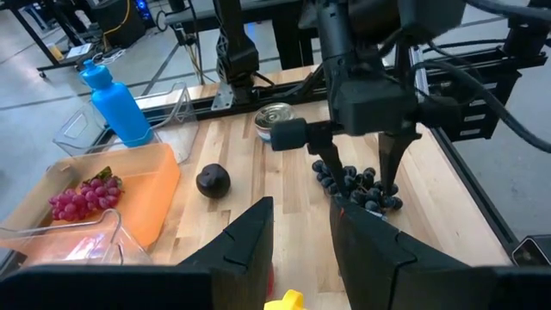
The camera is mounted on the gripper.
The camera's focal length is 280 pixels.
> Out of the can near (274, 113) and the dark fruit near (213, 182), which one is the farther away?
Looking at the can near (274, 113) and the dark fruit near (213, 182), the one further back is the can.
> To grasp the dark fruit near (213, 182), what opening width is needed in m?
The real-world width of the dark fruit near (213, 182) is close to 0.057m.
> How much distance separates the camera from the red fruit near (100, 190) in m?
The depth of the red fruit near (100, 190) is 0.507m.
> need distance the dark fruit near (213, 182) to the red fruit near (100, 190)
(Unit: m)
The estimated distance from the red fruit near (100, 190) to the dark fruit near (213, 182) is 0.223m.
